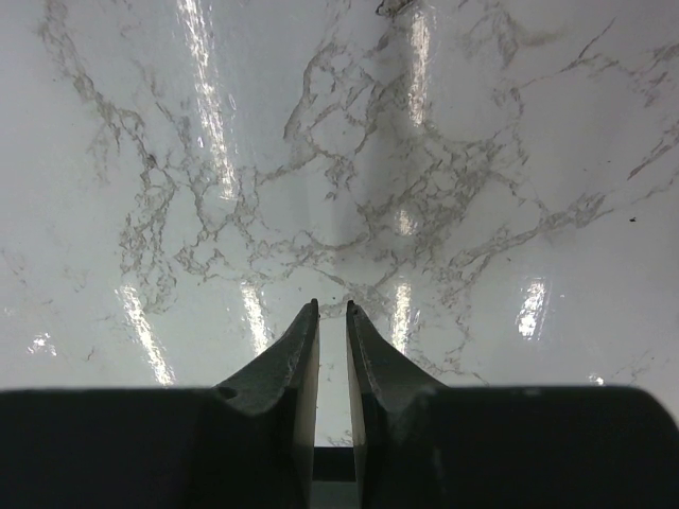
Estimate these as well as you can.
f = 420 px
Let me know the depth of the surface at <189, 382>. ~21.7 cm
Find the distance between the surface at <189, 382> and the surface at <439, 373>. ~12.9 cm
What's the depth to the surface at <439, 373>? ~20.5 cm
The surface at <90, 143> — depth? ~14.3 cm
